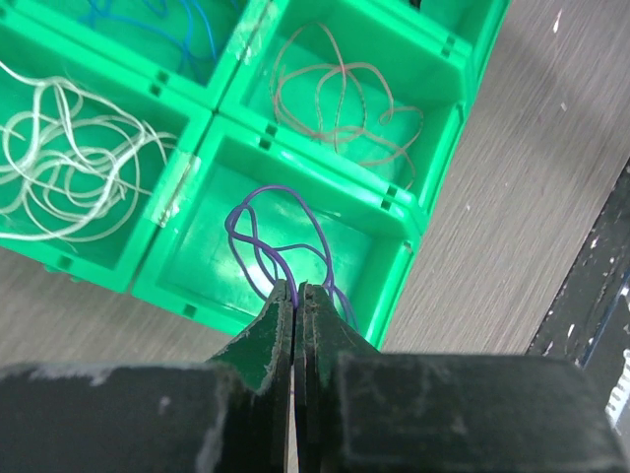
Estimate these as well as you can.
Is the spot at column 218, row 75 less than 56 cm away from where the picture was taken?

yes

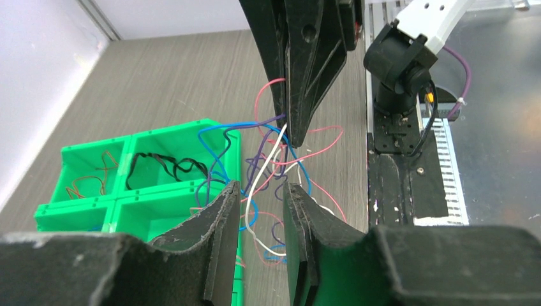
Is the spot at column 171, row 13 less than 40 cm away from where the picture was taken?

no

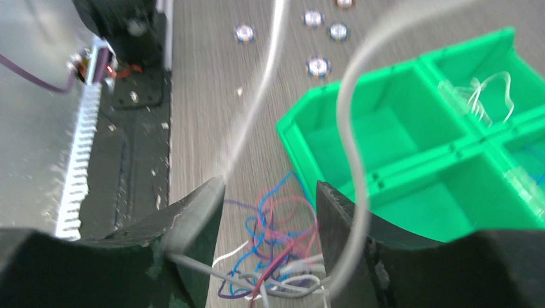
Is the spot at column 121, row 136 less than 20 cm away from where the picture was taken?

no

